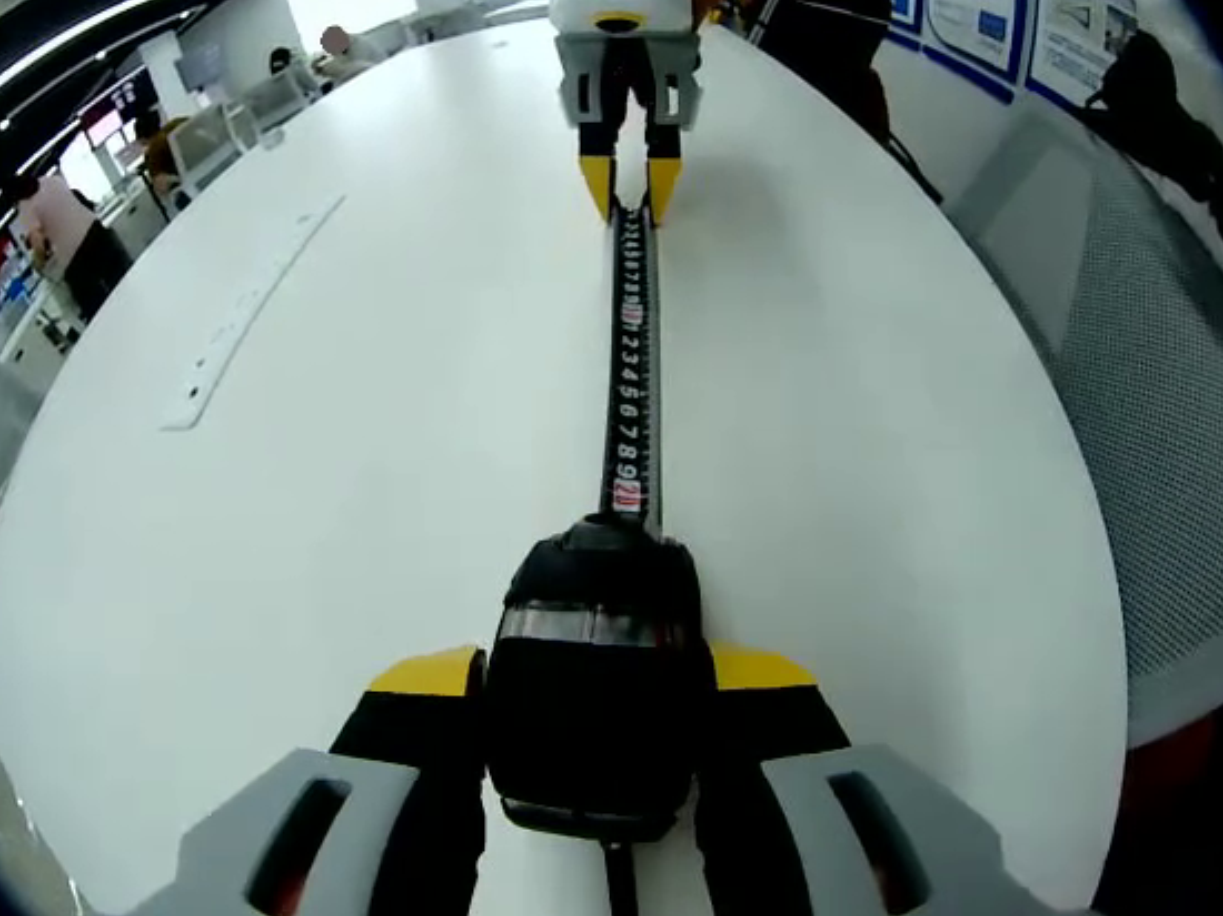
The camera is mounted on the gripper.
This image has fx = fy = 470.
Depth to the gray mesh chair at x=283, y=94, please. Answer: about 85.6 inches
